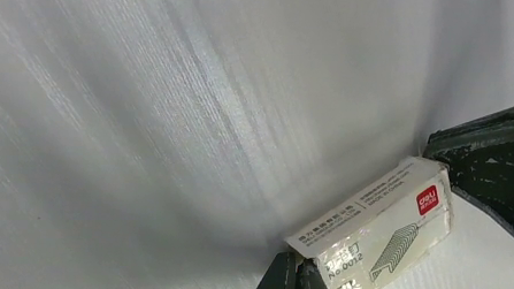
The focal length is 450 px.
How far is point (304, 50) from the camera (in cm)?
12.2
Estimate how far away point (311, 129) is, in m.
0.134
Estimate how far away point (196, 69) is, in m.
0.110
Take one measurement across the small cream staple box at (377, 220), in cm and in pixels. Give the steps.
True size ≈ 3.1 cm
Opposite edges: (357, 192), (409, 265)
Apparent size = √((409 - 357)² + (265 - 192)²) = 90 px
